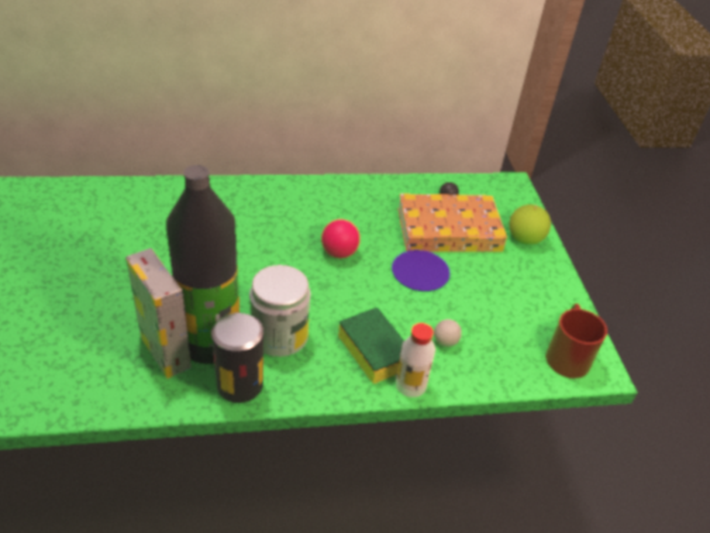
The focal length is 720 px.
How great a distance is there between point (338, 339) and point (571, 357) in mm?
353

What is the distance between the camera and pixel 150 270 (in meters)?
0.967

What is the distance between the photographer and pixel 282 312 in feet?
3.336

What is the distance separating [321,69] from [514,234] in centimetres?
50.7

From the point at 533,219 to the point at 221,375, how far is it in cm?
62.2

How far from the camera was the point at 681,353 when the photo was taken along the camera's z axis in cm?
219.6

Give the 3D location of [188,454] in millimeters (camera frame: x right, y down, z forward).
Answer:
(-416, 470, 1812)

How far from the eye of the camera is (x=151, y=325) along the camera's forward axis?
998mm

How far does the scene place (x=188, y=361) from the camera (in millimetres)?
1042

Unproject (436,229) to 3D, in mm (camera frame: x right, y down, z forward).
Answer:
(144, -66, 1281)

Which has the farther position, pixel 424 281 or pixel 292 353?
pixel 424 281

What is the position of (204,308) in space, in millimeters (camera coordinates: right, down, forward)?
(-202, 56, 982)

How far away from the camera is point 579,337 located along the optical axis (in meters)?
1.127

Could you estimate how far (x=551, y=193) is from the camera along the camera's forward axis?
9.036 ft

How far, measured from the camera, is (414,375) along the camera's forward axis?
1013 mm

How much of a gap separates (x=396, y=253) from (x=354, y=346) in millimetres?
257

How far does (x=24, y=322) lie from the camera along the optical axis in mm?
1095

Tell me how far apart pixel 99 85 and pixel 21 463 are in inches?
37.24

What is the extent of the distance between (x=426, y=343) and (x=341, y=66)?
0.696m
